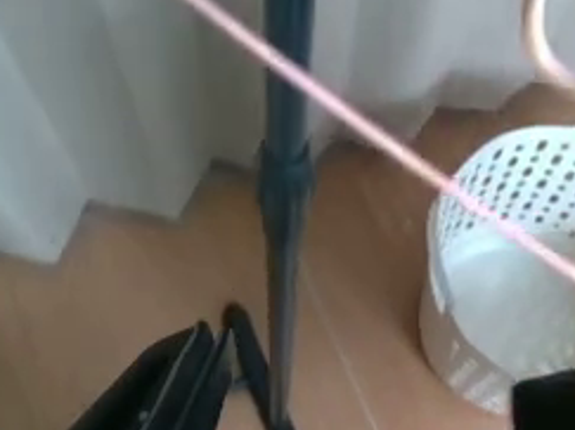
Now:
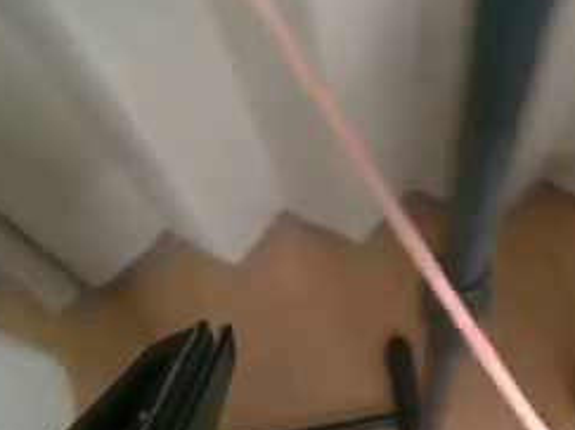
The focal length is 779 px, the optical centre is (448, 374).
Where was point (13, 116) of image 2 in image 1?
out of view
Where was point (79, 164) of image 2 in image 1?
out of view
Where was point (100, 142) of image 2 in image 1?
out of view
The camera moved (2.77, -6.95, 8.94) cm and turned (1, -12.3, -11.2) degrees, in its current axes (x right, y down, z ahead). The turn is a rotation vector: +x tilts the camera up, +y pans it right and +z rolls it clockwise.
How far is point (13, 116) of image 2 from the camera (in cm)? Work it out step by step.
Same point in image 1: out of view, so can't triangulate
Depth ≈ 78.3 cm
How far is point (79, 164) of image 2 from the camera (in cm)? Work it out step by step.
Same point in image 1: out of view, so can't triangulate
Depth ≈ 90.7 cm
